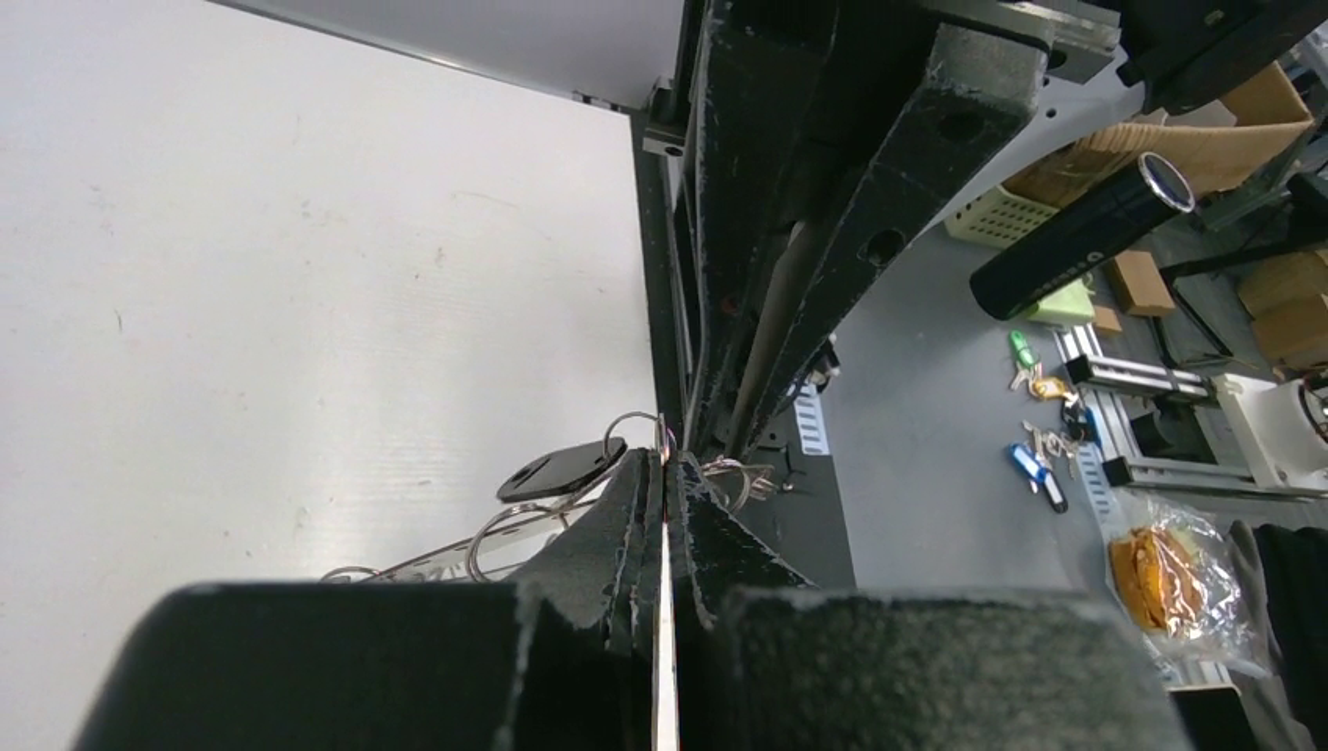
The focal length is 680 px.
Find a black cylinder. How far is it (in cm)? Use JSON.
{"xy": [1140, 196], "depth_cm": 62.6}
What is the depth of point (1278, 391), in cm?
84.9
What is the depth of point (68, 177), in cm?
42.0
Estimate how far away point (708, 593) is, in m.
0.072
